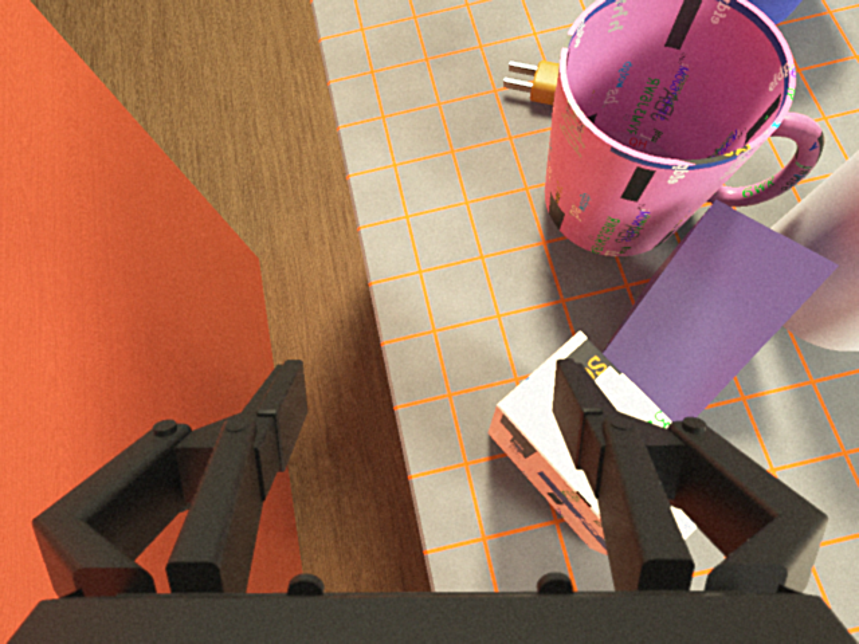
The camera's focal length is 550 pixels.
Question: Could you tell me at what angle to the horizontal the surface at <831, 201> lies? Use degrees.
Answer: 90

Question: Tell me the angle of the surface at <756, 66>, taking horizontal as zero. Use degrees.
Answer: 87

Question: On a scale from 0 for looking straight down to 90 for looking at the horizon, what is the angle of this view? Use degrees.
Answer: 18

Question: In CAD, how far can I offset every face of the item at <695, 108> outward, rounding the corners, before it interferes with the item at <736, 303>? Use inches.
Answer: 0.3

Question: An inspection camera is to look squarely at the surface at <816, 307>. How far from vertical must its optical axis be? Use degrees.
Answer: 90

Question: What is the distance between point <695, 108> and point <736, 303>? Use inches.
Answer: 4.4

